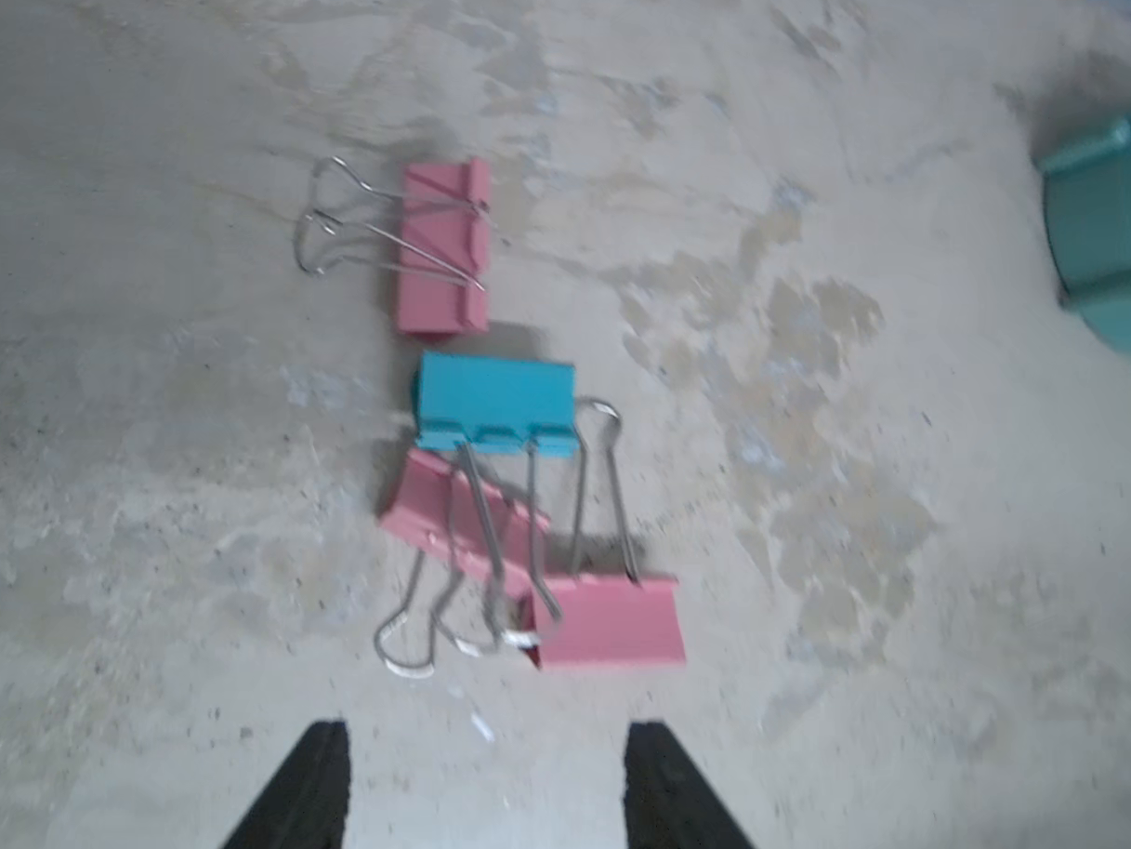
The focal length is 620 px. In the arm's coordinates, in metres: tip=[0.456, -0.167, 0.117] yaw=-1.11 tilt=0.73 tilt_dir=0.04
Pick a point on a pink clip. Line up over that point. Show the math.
Pink clip: pixel (419, 514)
Going straight down, the gripper lands at: (381, 641)
Error right in the picture ≈ 0.008 m
Error up in the picture ≈ 0.035 m
Picture right, in the arm's axes = (cos(yaw), sin(yaw)) = (cos(-1.11), sin(-1.11)) = (0.445, -0.896)
Picture up, in the arm's axes = (-sin(yaw), cos(yaw)) = (0.896, 0.445)
Move = error right * picture right + error up * picture up = 0.008 * (0.445, -0.896) + 0.035 * (0.896, 0.445) = (0.035, 0.008) m
New position = tip + move = (0.456, -0.167) + (0.035, 0.008) = (0.491, -0.159) m
Distance to move = sqrt(0.035^2 + 0.008^2) = 0.036 m
Already lined up (within 0.02 m)? 0.036 >= 0.02, so no
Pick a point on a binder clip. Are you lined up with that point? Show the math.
Binder clip: pixel (443, 200)
Going straight down, the gripper lands at: (381, 641)
Error right in the picture ≈ 0.011 m
Error up in the picture ≈ 0.124 m
Picture right, in the arm's axes = (cos(yaw), sin(yaw)) = (cos(-1.11), sin(-1.11)) = (0.445, -0.896)
Picture up, in the arm's axes = (-sin(yaw), cos(yaw)) = (0.896, 0.445)
Move = error right * picture right + error up * picture up = 0.011 * (0.445, -0.896) + 0.124 * (0.896, 0.445) = (0.116, 0.045) m
New position = tip + move = (0.456, -0.167) + (0.116, 0.045) = (0.572, -0.122) m
Distance to move = sqrt(0.116^2 + 0.045^2) = 0.124 m
Lined up (within 0.02 m)? 0.124 >= 0.02, so no
